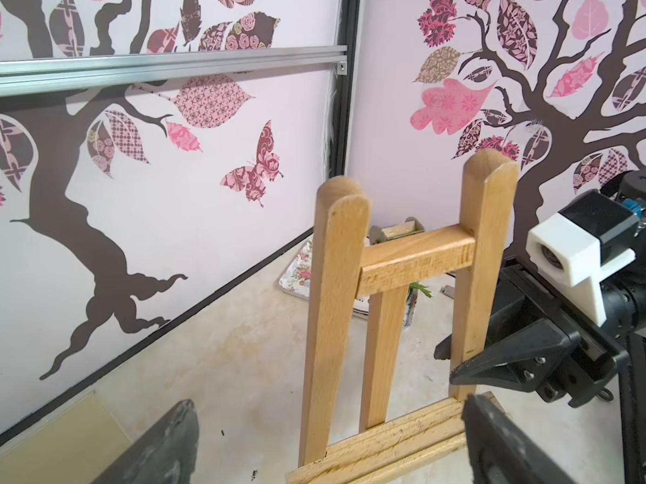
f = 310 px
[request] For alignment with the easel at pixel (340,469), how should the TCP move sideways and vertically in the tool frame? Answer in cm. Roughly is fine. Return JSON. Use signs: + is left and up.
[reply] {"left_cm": -1, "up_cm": -16}
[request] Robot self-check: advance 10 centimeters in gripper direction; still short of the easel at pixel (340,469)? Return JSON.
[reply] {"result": false}
